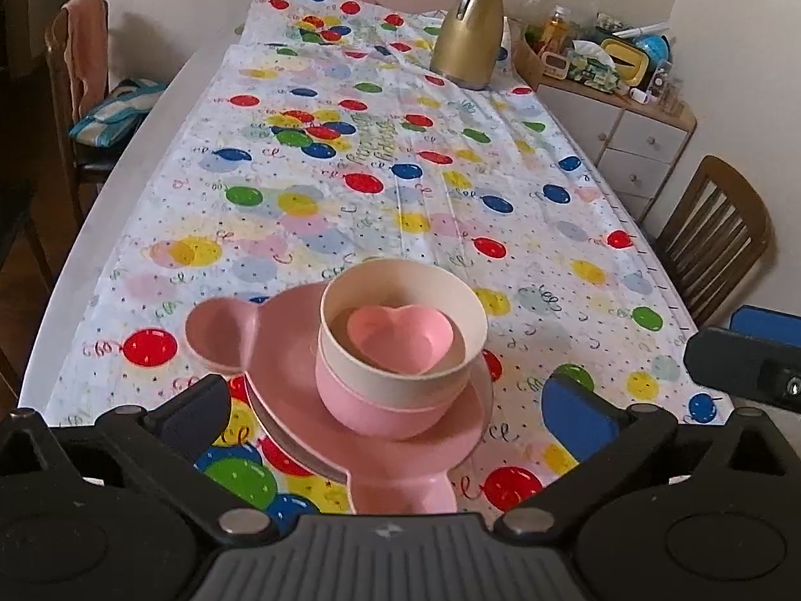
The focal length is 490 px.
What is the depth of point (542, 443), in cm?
39.4
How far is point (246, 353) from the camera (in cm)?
35.1
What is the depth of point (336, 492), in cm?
32.4
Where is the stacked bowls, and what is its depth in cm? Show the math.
Position in the image: (403, 350)
Endpoints: (392, 438), (409, 260)
Size in pixels = √((409 − 392)² + (438 − 260)²) = 179 px
Actual size ≈ 13.2 cm
Depth = focal length × actual size ÷ size in pixels = 490 × 13.2 ÷ 179 = 36.1 cm
